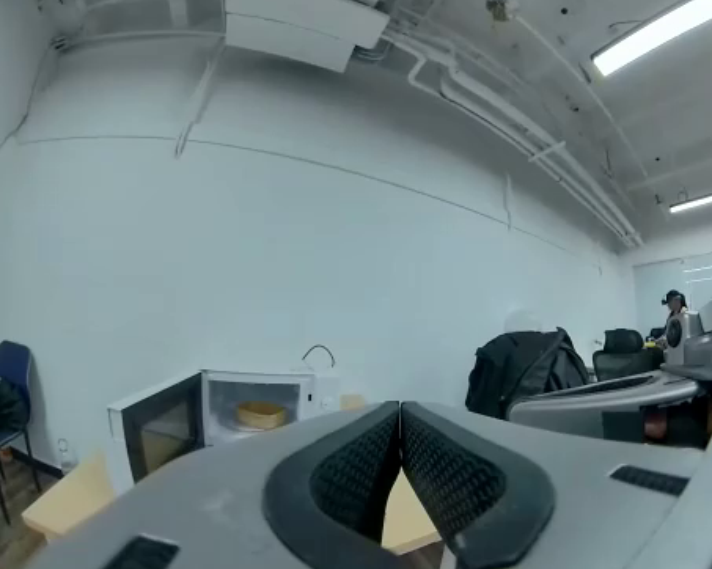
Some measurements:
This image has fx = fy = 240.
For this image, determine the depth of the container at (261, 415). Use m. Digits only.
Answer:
0.696
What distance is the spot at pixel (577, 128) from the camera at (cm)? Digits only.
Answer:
187.0
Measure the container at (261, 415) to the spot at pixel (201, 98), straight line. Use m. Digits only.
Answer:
1.788
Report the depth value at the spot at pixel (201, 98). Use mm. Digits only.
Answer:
1170
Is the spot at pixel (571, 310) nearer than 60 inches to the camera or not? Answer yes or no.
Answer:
no
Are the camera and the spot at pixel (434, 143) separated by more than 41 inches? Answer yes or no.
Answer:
yes
